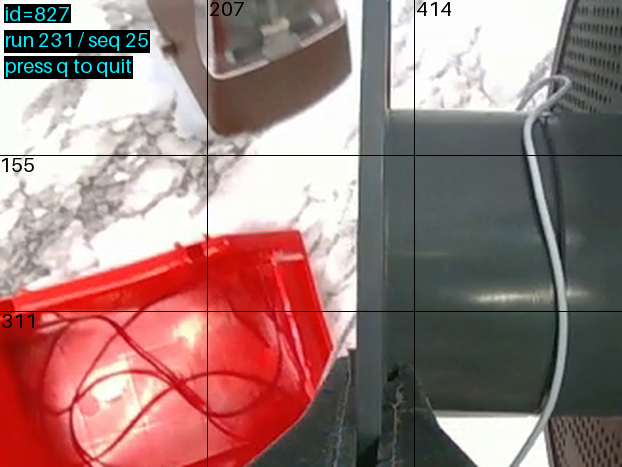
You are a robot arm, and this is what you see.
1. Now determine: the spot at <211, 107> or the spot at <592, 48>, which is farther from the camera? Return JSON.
{"value": "spot at <211, 107>"}
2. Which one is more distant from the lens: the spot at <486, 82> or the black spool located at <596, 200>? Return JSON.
{"value": "spot at <486, 82>"}
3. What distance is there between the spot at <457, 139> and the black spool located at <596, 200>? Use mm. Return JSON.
{"value_mm": 34}
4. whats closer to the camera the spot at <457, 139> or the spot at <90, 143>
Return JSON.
{"value": "spot at <457, 139>"}
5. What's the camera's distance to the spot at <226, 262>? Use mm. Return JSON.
{"value_mm": 408}
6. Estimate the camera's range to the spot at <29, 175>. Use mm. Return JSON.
{"value_mm": 447}
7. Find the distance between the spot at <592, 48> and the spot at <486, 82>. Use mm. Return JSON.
{"value_mm": 287}
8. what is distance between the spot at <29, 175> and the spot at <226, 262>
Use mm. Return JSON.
{"value_mm": 129}
